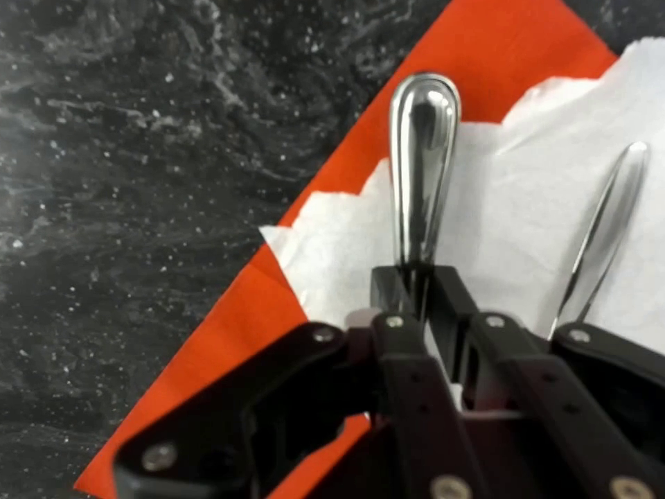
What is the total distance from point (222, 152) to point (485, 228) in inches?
3.68

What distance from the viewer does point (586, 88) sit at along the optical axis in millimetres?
163

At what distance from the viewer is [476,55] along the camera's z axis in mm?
159

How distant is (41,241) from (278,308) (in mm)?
87

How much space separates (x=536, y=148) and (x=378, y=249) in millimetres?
62

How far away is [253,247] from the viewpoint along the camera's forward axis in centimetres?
18.0

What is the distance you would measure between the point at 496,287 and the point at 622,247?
4.5cm

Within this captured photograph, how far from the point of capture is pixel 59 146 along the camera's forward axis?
0.550ft

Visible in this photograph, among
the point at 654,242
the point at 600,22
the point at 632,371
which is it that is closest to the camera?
the point at 632,371

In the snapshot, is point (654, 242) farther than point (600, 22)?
Yes

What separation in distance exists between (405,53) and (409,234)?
5.7 cm

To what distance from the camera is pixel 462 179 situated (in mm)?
172

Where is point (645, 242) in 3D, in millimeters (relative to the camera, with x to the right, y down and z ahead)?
(108, -3, 178)

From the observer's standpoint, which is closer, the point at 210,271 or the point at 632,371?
the point at 632,371

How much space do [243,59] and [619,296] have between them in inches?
6.06

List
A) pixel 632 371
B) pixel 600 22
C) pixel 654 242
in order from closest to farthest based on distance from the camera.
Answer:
pixel 632 371
pixel 600 22
pixel 654 242

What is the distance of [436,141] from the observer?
0.158 metres

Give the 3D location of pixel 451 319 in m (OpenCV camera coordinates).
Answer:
(0.034, 0.020, 0.145)

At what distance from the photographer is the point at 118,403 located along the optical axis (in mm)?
199

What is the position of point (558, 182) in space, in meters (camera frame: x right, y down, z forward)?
(0.076, -0.022, 0.172)

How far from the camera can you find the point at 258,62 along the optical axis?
160 millimetres

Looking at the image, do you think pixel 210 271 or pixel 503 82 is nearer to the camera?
pixel 503 82

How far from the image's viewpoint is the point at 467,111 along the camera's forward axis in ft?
0.541
